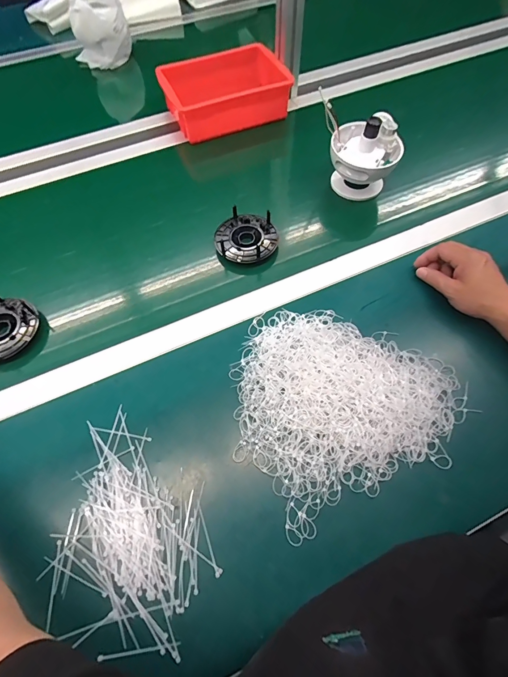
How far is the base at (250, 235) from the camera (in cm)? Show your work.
Opposite edges: (214, 236), (278, 236)
True span ≈ 10.8 cm
Span in pixels = 278 - 214 = 64 px
Focal length ≈ 340 px
Distance = focal length · true span / span in pixels = 340 · 10.8 / 64 = 57.4 cm
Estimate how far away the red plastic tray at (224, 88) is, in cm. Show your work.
Opposite edges: (167, 107), (292, 74)
True span ≈ 26.9 cm
Span in pixels = √((292 - 167)² + (107 - 74)²) = 129 px
Distance = focal length · true span / span in pixels = 340 · 26.9 / 129 = 70.9 cm
